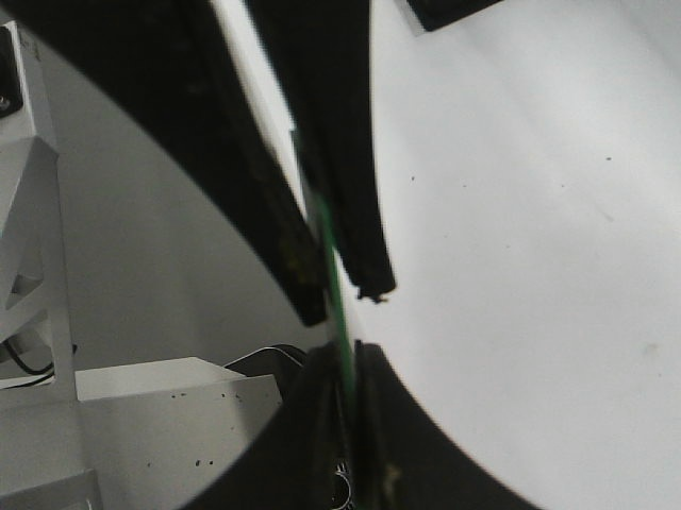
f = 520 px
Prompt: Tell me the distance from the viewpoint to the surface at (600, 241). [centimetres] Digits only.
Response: 23.6

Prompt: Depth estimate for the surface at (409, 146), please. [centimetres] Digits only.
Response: 27.5

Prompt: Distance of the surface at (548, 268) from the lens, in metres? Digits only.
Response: 0.236

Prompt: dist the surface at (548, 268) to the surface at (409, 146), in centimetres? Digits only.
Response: 9.3

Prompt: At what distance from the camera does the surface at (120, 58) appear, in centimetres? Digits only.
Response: 7.0

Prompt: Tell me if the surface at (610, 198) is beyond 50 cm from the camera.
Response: no

